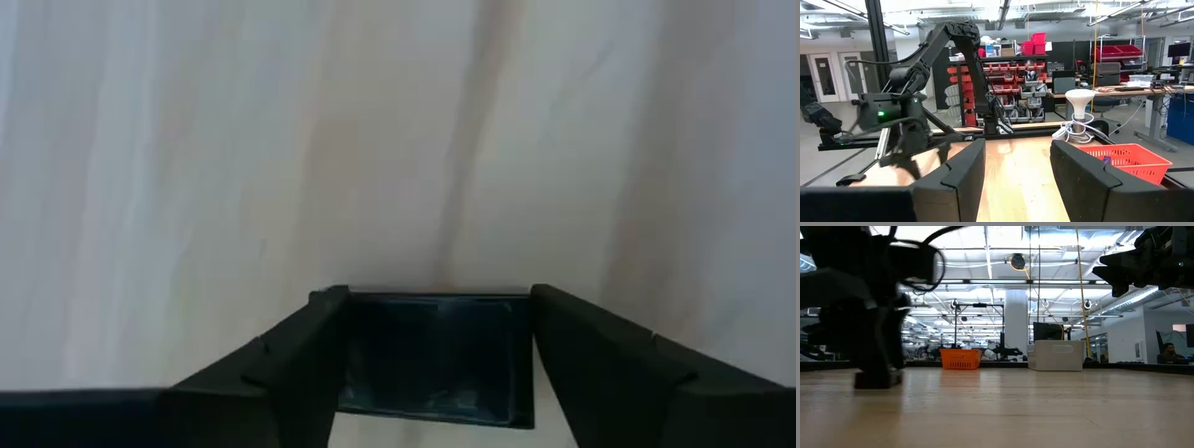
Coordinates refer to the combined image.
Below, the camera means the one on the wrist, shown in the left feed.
Q: lateral offset of the dark flat rectangle at x=429, y=362 from the gripper fingers? Reply in plain English.
A: Probably 0.3 centimetres to the left.
Q: What's the camera's distance to the dark flat rectangle at x=429, y=362? Reply in plain English.
A: Roughly 10.7 centimetres.
Q: Say whether I should move up or down, in my camera's view, to point at the dark flat rectangle at x=429, y=362. Reply in plain English.
A: Needs to go down.
